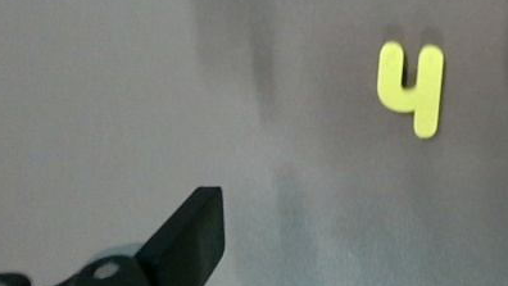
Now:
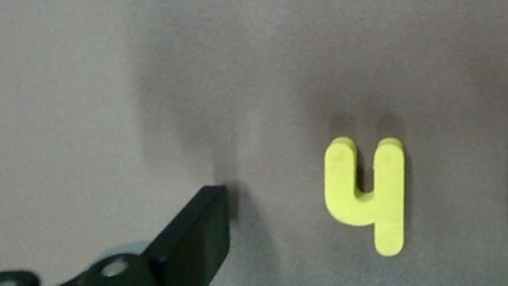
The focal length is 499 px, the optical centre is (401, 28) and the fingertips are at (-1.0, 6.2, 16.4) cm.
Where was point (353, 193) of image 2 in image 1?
[400, 85]
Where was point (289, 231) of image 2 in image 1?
[342, 115]
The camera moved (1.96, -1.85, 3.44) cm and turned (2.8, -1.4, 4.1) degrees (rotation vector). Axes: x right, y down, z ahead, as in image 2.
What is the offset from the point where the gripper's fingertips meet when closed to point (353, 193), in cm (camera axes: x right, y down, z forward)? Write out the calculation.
Same point in image 1: (400, 85)
Lens distortion: small
Corrected for the turn = (400, 85) rotated by (-2.8, 1.4, -4.1) degrees = (417, 109)
Parallax in y = 109 − 193 = -84 px
Pixels from centre = 109 − 28 = 81 px
Depth = (focal length × move down − pixels from centre × move ahead) ÷ parallax = (499 × (-1.85) − 81 × 3.44) ÷ (-84) = (-923.15 − 278.64) ÷ (-84) = -1201.79 ÷ (-84) = 14.3 cm
Right of the camera = (x − centre x) × depth ÷ focal length = (353 − 401) × 14.3 ÷ 499 = -1.4 cm
Down from the camera = (y − centre y) × depth ÷ focal length = (193 − 28) × 14.3 ÷ 499 = 4.7 cm
Offset = (right, down, depth) − fingertips = (-1.4, 4.7, 14.3) − (-1.0, 6.2, 16.4) = (-0.4, -1.5, -2.1) cm
If I closed now, would that point be between the fingertips? maybe
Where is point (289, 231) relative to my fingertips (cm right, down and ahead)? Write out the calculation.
Same point in image 1: (342, 115)
Lens distortion: small
Corrected for the turn = (342, 115) rotated by (-2.8, 1.4, -4.1) degrees = (361, 144)
Parallax in y = 144 − 231 = -87 px
Pixels from centre = 144 − 28 = 116 px
Depth = (focal length × move down − pixels from centre × move ahead) ÷ parallax = (499 × (-1.85) − 116 × 3.44) ÷ (-87) = (-923.15 − 399.04) ÷ (-87) = -1322.19 ÷ (-87) = 15.2 cm
Right of the camera = (x − centre x) × depth ÷ focal length = (289 − 401) × 15.2 ÷ 499 = -3.4 cm
Down from the camera = (y − centre y) × depth ÷ focal length = (231 − 28) × 15.2 ÷ 499 = 6.2 cm
Offset = (right, down, depth) − fingertips = (-3.4, 6.2, 15.2) − (-1.0, 6.2, 16.4) = (-2.4, 0.0, -1.2) cm
If I closed now, would that point be between the fingertips? maybe
